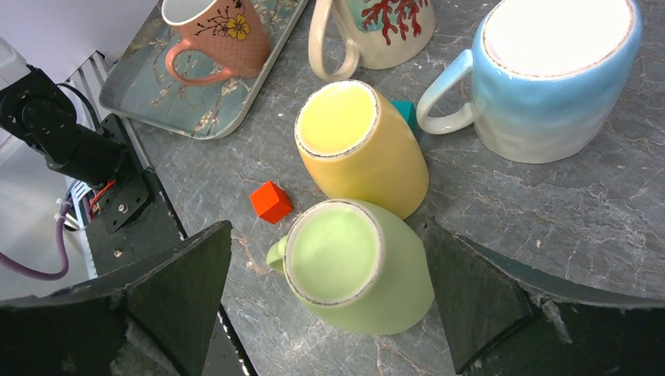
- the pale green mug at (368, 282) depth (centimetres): 16.1
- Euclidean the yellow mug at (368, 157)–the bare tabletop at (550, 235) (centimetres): 13.8
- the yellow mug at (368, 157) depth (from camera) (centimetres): 19.8
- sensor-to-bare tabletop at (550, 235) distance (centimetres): 22.7
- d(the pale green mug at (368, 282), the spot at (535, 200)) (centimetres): 15.2
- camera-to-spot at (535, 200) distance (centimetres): 23.8
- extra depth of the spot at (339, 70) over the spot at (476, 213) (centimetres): 7.9
